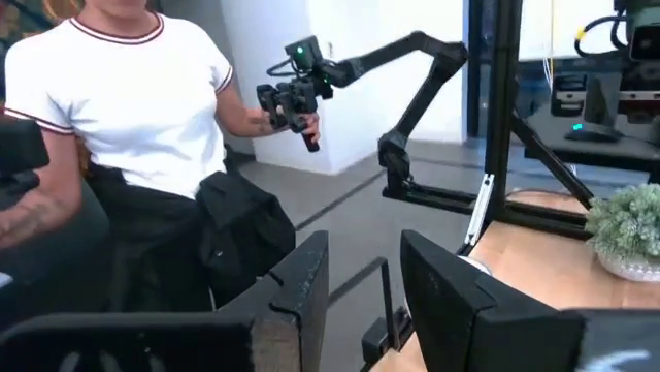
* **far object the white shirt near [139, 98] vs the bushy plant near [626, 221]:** white shirt
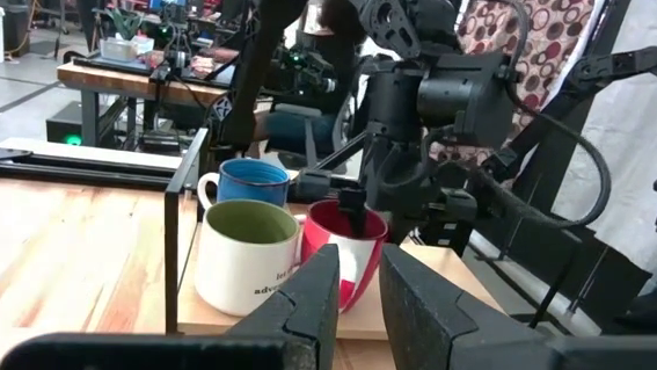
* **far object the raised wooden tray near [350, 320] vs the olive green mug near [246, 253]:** raised wooden tray
